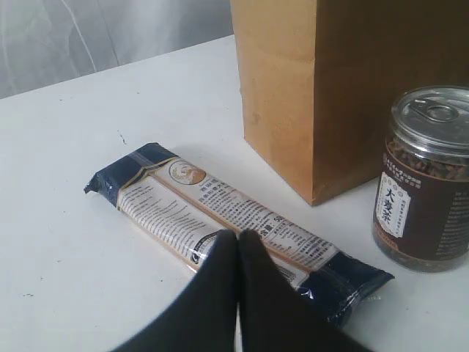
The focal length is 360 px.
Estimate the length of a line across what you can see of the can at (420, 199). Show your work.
Real size ≈ 13.4 cm
Opposite edges: (420, 88), (420, 270)
Apparent size = 270 − 88 = 182 px
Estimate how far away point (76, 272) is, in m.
0.311
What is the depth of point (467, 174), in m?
0.210
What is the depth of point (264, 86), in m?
0.327
